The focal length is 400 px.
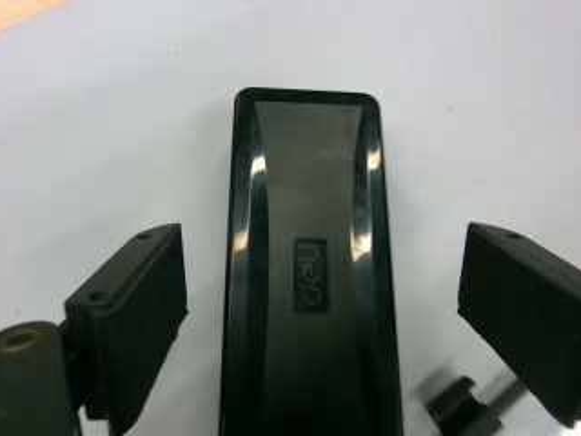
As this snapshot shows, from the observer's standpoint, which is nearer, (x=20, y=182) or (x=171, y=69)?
(x=20, y=182)

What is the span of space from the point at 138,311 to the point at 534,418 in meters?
0.135

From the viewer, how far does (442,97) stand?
174 mm

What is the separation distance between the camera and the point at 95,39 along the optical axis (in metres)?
0.168

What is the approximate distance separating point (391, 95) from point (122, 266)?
0.451 feet

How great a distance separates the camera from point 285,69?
170 millimetres

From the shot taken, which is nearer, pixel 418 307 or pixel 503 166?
pixel 418 307

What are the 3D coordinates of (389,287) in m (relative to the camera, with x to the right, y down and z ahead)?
(0.029, 0.021, 0.117)

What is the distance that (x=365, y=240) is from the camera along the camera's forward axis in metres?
0.121

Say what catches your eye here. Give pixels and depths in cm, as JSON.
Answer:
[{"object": "small embossed label", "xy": [311, 264], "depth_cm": 11.7}]

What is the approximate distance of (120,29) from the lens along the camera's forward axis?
0.559ft

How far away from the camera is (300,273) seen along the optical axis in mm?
116

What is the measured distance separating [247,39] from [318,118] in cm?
6.8

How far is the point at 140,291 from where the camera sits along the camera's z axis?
2.89 inches

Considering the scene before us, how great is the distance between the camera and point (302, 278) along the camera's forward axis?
11.6cm

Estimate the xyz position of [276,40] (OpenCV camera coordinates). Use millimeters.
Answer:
(-6, -79, 175)

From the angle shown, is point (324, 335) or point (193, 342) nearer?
point (324, 335)

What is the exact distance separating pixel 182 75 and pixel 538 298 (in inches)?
5.93
